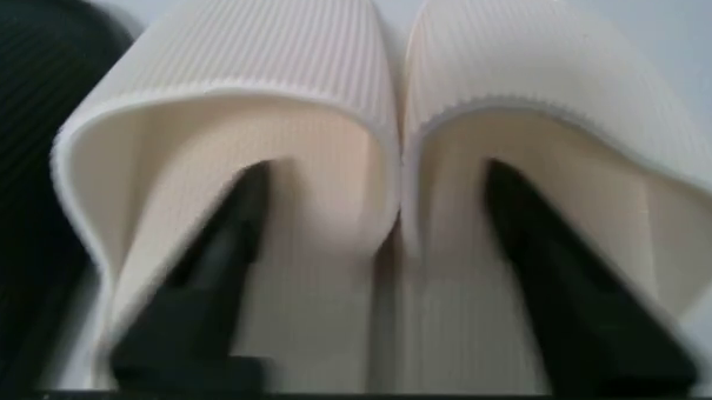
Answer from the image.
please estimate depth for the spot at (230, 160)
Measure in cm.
~14.1cm
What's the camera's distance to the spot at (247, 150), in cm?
~14.2cm
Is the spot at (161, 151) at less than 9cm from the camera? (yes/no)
no
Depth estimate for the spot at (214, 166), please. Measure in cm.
~13.9cm
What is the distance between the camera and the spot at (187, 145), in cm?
~13.9cm
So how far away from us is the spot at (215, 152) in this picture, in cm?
~14.0cm
